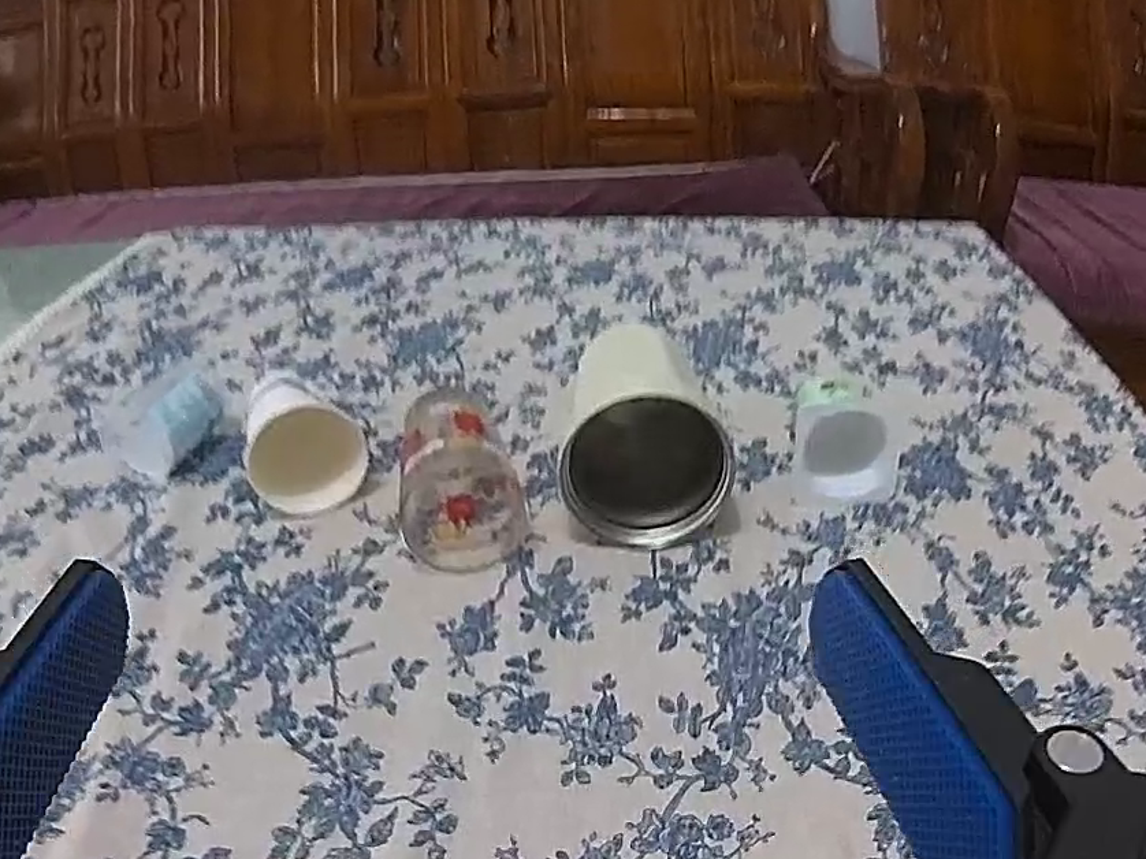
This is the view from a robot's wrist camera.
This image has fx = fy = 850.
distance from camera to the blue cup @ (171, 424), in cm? 52 centimeters
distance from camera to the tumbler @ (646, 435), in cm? 44 centimeters
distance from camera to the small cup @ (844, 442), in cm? 43 centimeters
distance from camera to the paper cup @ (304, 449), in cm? 48 centimeters
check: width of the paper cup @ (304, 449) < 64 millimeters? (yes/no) No
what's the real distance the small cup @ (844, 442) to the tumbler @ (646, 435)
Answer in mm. 113 millimeters
